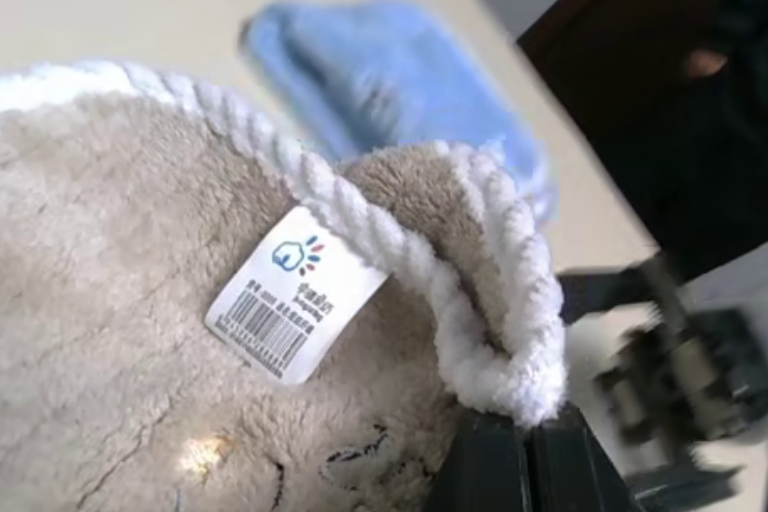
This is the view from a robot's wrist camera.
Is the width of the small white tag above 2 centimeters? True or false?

True.

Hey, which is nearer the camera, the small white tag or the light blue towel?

The small white tag.

